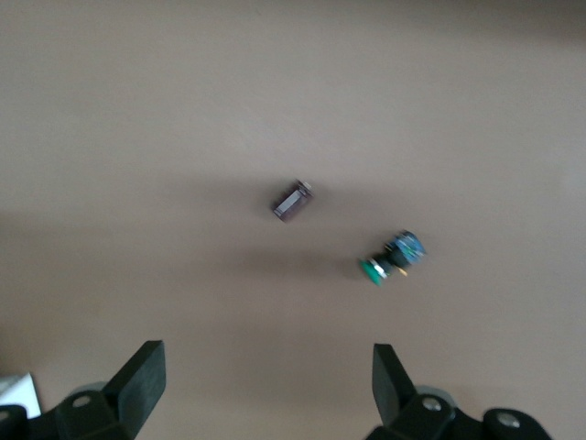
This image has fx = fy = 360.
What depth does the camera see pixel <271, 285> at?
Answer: 489 millimetres
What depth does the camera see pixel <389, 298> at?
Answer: 492 millimetres
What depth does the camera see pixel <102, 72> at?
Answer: 441 millimetres
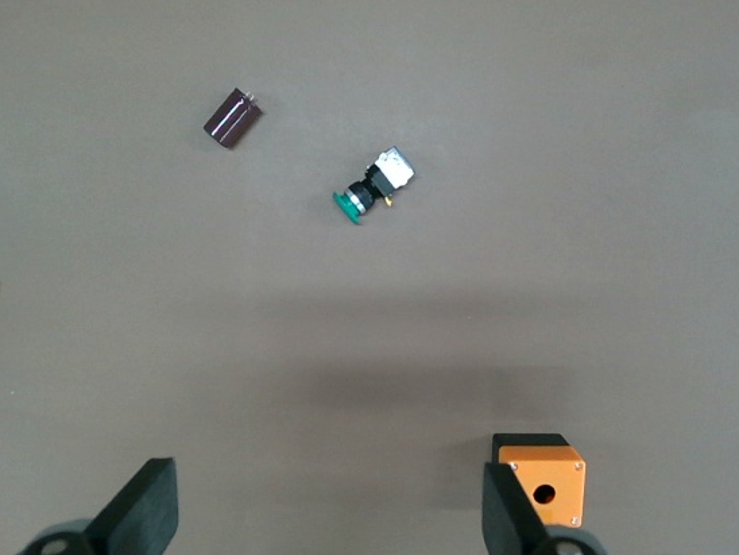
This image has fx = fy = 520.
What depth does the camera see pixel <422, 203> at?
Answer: 530 millimetres
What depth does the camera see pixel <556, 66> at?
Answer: 510 millimetres
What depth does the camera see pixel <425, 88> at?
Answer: 514 millimetres
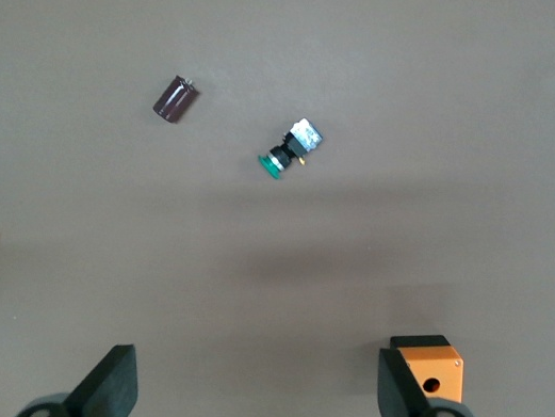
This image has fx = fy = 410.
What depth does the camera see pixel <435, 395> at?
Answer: 515 millimetres
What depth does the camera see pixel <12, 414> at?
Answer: 609 millimetres
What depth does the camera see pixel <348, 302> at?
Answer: 559 millimetres
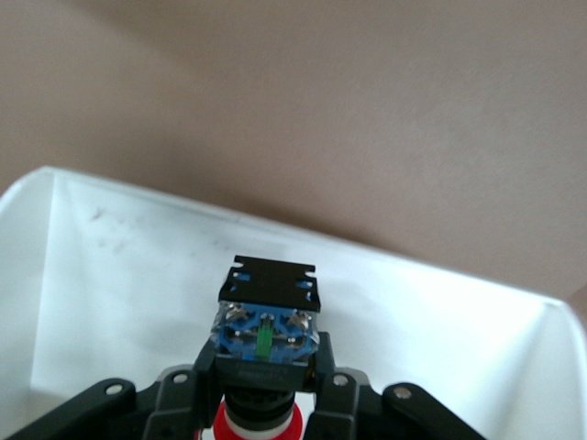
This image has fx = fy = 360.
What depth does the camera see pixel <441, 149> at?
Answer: 291 millimetres
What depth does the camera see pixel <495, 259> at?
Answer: 300 millimetres
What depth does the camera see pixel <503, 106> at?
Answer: 280 millimetres
